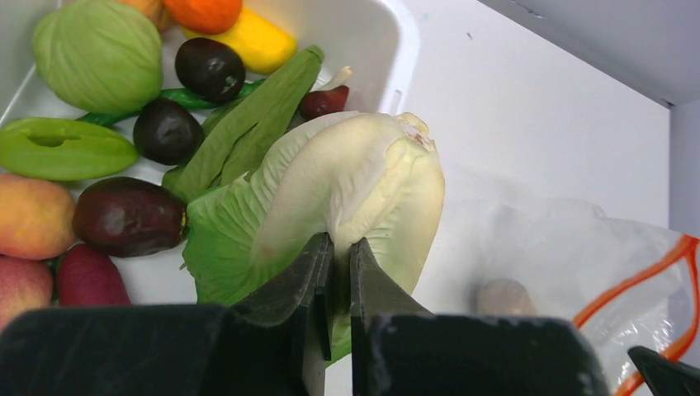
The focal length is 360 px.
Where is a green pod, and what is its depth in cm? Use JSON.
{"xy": [61, 148], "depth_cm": 29.8}
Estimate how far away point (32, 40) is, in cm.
28.0
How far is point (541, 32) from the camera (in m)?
0.66
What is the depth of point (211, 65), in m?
0.33
